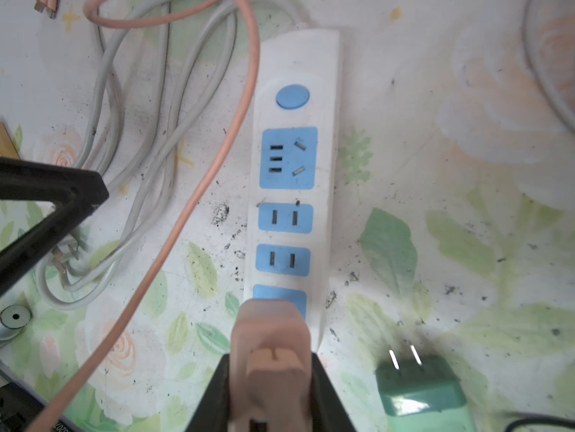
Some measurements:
What distance is there between the surface at [479, 316] and the surface at [4, 388]? In cm, please.
46.2 centimeters or so.

Estimate the distance between the camera and the surface at [4, 388]. In cm, please.
Its depth is about 24.0 centimeters.

Measure the straight-line distance from the surface at [315, 367] to the surface at [119, 145]. In cm, please.
23.8 centimeters

From where the camera sits, does the surface at [315, 367] lie nearer than the surface at [460, 72]? (yes/no)
Yes

camera to the surface at [479, 316] distance pls
In cm, please.
It's about 14.8 centimeters away.

If you measured from the camera, would the surface at [119, 145] or the surface at [487, 319] be closer?
The surface at [487, 319].

